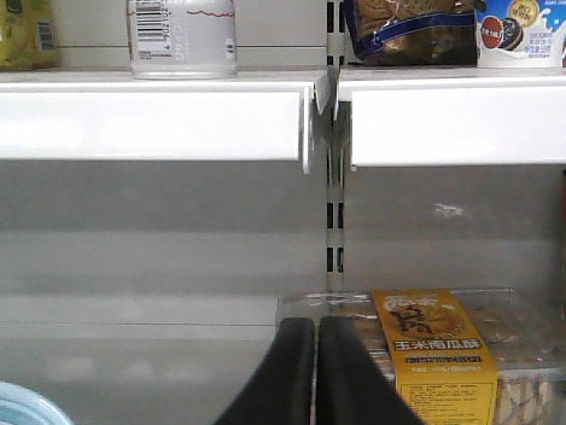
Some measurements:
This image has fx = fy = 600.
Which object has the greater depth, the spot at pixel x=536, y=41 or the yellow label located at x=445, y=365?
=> The yellow label located at x=445, y=365.
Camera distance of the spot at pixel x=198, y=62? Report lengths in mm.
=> 275 mm.
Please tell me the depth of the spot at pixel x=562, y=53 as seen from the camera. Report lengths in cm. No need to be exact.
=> 32 cm.
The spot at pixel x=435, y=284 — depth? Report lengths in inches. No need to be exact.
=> 24 in.
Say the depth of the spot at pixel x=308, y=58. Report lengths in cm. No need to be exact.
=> 57 cm.
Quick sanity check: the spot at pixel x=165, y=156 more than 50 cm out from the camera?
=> No.
